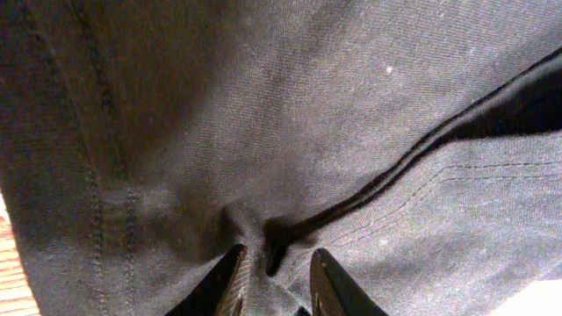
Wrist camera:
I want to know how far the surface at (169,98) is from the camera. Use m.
0.068 meters
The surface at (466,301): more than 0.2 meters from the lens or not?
no
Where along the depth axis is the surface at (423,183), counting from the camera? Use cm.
9.8 centimeters
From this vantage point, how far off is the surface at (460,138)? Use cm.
9.3 centimeters
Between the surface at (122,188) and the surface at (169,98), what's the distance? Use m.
0.027 meters
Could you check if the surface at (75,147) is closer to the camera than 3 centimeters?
no
